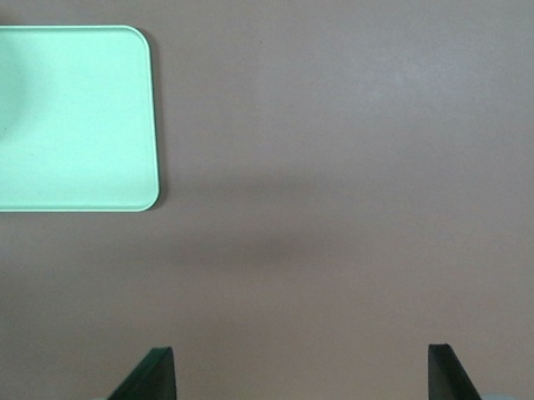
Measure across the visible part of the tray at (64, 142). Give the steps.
True span: about 26.6 cm
Opposite edges: (63, 27), (65, 210)
Span in the image = sqrt((65 - 63)^2 + (210 - 27)^2) = 183 px
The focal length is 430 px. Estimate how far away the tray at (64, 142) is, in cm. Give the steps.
Depth = focal length * true span / span in the image = 430 * 26.6 / 183 = 62.5 cm
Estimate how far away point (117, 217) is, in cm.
65.6
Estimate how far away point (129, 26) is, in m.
0.606
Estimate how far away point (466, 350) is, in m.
0.687
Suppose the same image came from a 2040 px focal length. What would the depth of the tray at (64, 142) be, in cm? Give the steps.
Depth = focal length * true span / span in the image = 2040 * 26.6 / 183 = 296.5 cm
